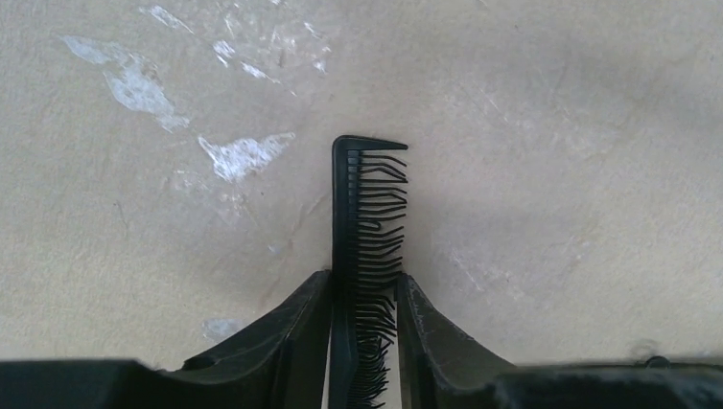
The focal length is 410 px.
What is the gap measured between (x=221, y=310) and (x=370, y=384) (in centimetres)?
6.6

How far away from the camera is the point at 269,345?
0.083m

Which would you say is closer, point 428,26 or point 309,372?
point 309,372

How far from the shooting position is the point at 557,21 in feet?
0.396

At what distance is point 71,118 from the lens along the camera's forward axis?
5.36 inches

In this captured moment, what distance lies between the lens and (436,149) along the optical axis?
134 mm

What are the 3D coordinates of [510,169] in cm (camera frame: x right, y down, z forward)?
(5.0, -1.2, 13.5)

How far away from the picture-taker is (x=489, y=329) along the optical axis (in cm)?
15.4

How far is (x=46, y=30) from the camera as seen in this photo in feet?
0.422

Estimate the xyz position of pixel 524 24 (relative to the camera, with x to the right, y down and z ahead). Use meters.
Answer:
(0.049, -0.054, 0.122)

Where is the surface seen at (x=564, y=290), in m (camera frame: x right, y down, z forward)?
(0.076, 0.032, 0.148)

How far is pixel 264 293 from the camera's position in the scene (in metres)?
0.153

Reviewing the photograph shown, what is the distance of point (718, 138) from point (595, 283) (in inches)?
2.47

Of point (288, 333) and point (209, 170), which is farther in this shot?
point (209, 170)

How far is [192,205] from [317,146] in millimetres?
48

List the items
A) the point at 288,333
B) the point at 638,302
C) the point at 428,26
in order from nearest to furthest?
1. the point at 288,333
2. the point at 428,26
3. the point at 638,302

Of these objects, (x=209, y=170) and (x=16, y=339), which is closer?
(x=209, y=170)

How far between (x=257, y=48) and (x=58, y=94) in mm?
65

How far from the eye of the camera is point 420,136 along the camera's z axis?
133 millimetres

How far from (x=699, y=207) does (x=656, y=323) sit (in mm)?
48

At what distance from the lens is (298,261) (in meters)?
0.149

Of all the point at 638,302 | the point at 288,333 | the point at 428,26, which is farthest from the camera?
the point at 638,302

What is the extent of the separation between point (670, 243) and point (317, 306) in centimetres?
12.8
